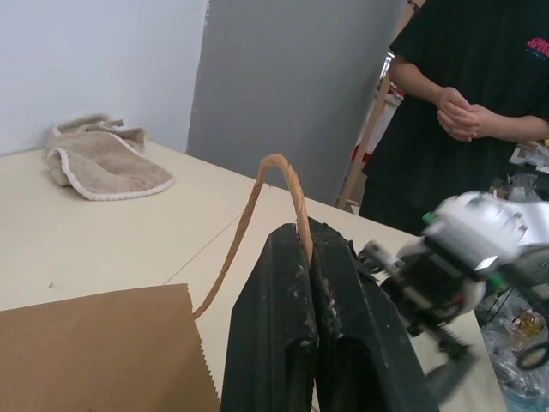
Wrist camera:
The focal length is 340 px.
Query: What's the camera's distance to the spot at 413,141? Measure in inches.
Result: 34.7in
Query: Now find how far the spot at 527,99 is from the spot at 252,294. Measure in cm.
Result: 104.1cm
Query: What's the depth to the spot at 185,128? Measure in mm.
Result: 989mm
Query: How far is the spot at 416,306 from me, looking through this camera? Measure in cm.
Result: 22.5cm
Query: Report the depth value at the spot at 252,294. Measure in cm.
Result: 6.6cm
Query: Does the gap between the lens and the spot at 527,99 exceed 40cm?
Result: Yes
